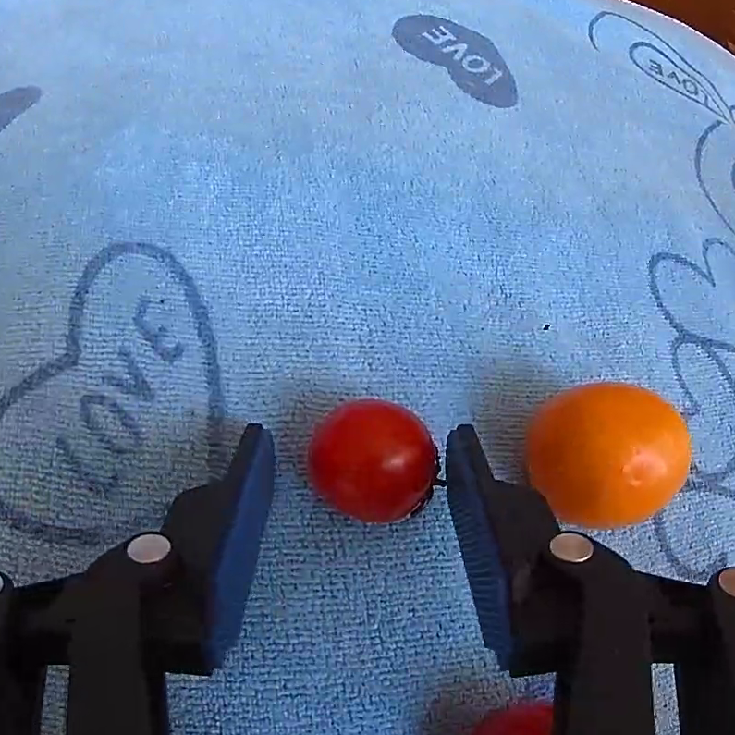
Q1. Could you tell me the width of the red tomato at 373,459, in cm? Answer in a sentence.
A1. I'd say 2.7 centimeters.

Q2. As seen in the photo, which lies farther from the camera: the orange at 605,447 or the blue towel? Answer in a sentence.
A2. The more distant is the blue towel.

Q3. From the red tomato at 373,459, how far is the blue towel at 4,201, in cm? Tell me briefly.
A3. About 12.8 centimeters, straight-line.

